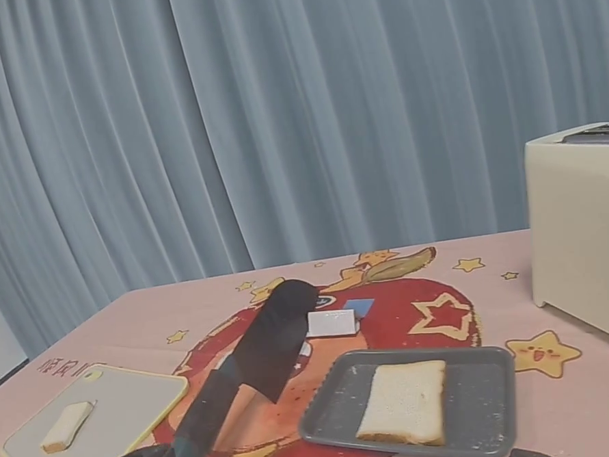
**If you ran np.flipud on the photo, which side would the bread slice at <406, 404> appear on, right or left?**
right

**If this photo were cropped to just its left half, would most of the bread slice at <406, 404> survive the crop?**
no

